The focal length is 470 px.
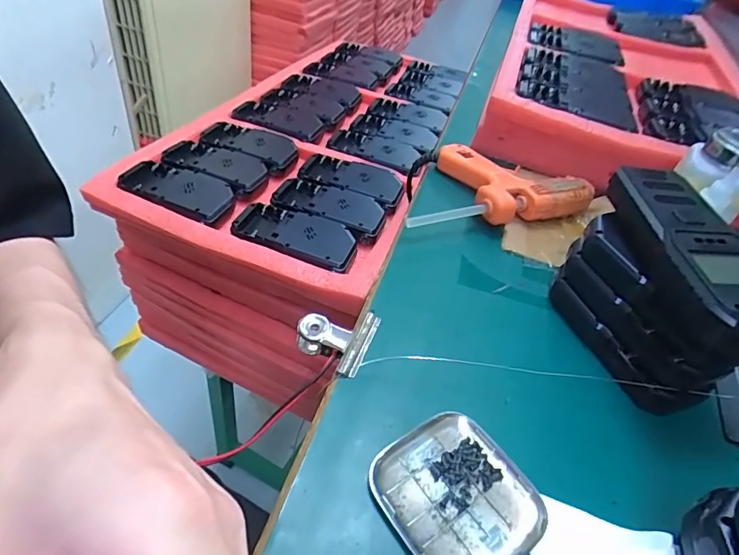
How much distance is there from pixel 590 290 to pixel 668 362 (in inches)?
2.42

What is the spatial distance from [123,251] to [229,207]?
158 mm

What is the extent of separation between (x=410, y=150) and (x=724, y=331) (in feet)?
1.364

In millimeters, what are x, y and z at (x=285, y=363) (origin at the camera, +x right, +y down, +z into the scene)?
(-90, 92, 503)

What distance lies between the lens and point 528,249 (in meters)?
0.376

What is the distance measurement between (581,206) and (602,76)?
0.766 ft

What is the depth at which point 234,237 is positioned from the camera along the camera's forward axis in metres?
0.430

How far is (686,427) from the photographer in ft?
0.930

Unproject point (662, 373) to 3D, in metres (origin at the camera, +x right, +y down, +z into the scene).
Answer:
(0.171, 0.056, 0.274)

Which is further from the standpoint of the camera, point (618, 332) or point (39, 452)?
point (618, 332)

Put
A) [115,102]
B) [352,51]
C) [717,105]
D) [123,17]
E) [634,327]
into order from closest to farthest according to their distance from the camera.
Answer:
[634,327]
[717,105]
[352,51]
[115,102]
[123,17]

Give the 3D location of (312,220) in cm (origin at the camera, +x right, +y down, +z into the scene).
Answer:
(-5.5, -5.5, 45.7)

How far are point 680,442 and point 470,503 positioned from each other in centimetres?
14.9

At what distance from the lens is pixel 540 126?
0.448 metres

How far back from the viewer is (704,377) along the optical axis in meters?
0.265

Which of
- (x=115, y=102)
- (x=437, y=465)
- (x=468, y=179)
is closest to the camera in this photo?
(x=437, y=465)

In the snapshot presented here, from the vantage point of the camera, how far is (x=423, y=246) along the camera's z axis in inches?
14.44

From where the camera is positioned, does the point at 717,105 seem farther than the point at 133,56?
No

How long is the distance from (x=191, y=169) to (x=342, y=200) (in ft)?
0.522

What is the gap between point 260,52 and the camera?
157.5 cm

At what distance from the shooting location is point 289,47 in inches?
61.44

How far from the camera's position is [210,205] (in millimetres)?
450

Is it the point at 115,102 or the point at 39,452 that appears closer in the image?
the point at 39,452
